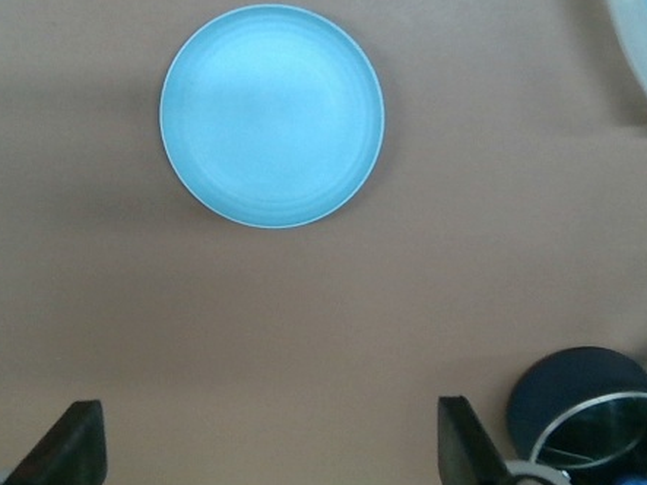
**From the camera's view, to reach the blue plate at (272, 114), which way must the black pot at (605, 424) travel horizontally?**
Left.

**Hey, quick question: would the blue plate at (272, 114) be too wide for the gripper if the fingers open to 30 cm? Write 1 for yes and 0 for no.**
0

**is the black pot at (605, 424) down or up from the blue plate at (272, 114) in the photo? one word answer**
Down.

